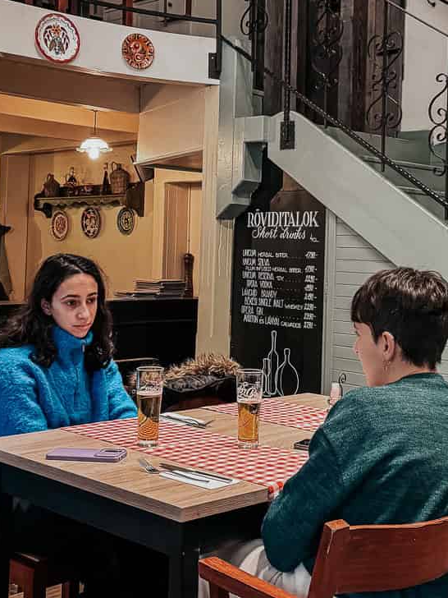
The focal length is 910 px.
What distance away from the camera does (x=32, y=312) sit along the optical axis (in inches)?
120

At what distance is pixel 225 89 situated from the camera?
563cm

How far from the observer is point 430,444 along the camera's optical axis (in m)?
1.80

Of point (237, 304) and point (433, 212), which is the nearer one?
point (433, 212)

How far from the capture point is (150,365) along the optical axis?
8.67 feet

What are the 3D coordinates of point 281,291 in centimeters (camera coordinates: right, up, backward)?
(34, 5, -538)

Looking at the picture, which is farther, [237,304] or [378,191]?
[237,304]

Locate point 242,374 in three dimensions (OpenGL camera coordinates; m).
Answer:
(0.05, -0.21, -2.55)

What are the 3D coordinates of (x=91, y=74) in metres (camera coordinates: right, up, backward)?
(-0.83, 1.41, -5.69)

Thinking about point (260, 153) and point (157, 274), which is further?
point (157, 274)

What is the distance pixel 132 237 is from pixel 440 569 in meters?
8.67

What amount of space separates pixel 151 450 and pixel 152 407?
0.36 feet

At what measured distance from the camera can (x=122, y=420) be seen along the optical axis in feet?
9.68

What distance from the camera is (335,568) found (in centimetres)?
164

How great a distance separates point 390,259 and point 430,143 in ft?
4.89

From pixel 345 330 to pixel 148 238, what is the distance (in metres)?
5.29

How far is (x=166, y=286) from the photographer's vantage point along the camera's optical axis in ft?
22.8

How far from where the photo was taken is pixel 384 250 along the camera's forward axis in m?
4.66

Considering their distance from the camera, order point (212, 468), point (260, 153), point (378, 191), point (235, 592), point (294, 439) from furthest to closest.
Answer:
point (260, 153)
point (378, 191)
point (294, 439)
point (212, 468)
point (235, 592)

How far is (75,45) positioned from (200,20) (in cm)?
86

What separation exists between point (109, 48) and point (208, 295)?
163 centimetres

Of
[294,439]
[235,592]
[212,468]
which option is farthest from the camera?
[294,439]

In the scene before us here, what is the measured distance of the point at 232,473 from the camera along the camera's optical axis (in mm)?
2244
